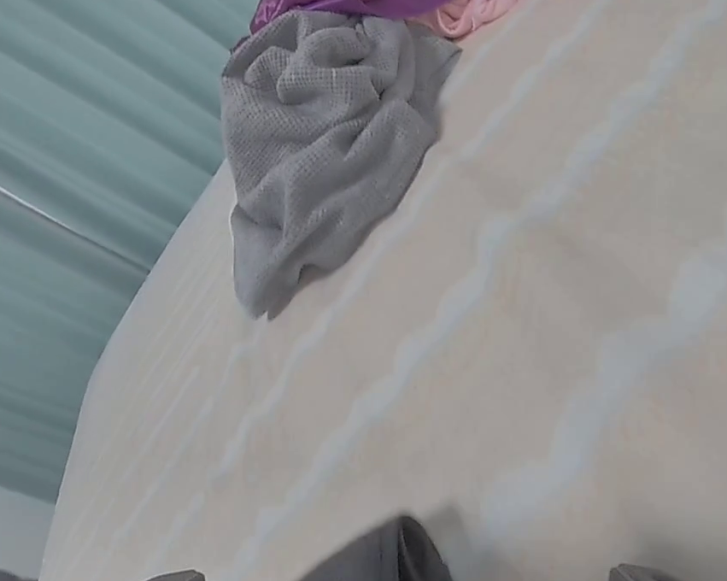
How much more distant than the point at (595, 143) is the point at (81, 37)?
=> Around 99.0 cm.
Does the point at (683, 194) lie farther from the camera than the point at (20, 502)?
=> Nope.
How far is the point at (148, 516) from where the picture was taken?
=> Around 32.8 cm.
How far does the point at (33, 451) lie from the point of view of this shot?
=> Around 185.6 cm.
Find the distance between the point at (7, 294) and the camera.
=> Around 146.6 cm.
